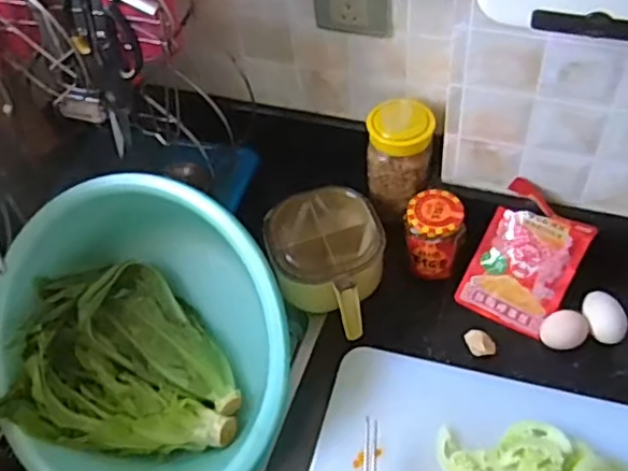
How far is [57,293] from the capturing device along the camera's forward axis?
32.87 inches

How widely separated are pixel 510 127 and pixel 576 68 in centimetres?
10.8

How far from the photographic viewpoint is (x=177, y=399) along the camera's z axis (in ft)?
2.60

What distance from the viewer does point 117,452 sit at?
819 millimetres

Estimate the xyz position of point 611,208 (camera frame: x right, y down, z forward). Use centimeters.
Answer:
(35.0, -3.4, 75.3)

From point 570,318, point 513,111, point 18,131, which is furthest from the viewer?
point 18,131

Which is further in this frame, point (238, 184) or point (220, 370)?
point (238, 184)

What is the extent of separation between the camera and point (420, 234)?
2.508 feet

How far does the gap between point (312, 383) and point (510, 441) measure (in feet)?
0.75

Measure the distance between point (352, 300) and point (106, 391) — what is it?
0.33m

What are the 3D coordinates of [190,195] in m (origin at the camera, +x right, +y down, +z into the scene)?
(-0.135, -0.046, 0.717)

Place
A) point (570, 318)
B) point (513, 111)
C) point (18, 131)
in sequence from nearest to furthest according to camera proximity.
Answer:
1. point (513, 111)
2. point (570, 318)
3. point (18, 131)

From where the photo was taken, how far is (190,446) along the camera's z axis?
0.81 meters

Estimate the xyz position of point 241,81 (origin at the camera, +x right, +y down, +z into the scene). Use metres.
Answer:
(-0.094, -0.202, 0.830)

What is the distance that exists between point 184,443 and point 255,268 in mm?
253

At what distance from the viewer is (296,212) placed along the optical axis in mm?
862

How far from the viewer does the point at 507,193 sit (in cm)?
79.1

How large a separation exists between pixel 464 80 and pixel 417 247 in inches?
8.50

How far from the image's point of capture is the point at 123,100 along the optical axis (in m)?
0.72

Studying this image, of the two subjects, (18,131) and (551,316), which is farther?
(18,131)

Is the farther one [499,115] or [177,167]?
[177,167]

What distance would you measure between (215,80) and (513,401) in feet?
1.83

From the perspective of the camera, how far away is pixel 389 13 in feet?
2.39
